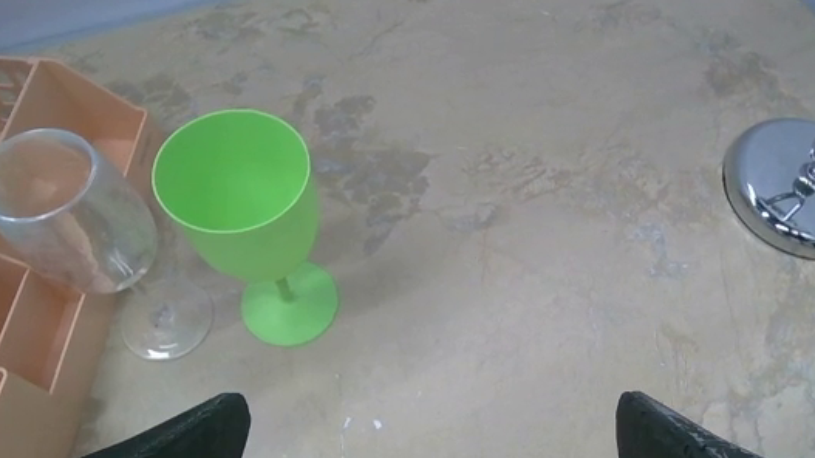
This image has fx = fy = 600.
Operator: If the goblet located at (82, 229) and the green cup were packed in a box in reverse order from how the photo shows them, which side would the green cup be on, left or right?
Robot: left
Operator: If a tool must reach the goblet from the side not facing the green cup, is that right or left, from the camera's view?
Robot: left
